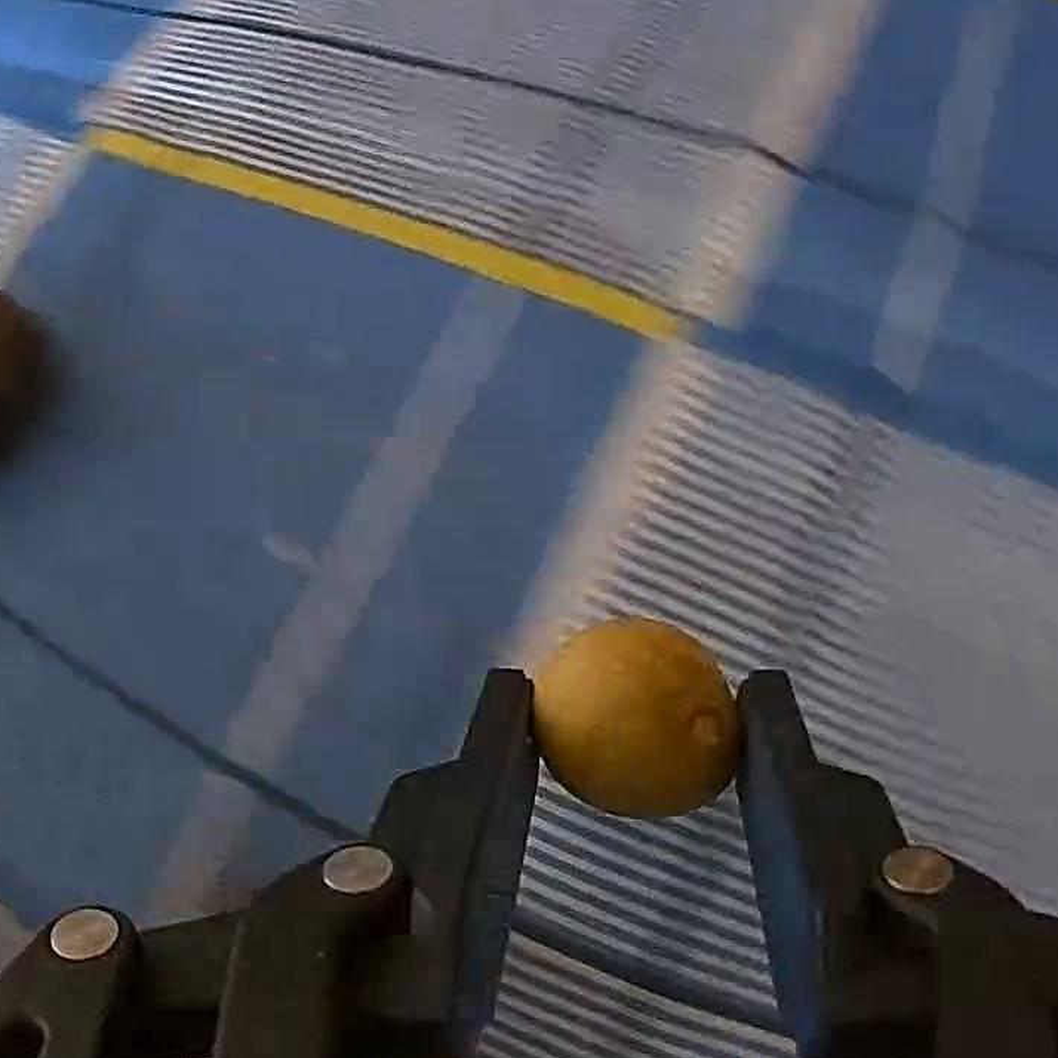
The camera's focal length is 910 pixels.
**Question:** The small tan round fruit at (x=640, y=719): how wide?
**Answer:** It measures about 2.6 centimetres.

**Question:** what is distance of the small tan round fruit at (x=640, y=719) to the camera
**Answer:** Its depth is about 10.5 centimetres.

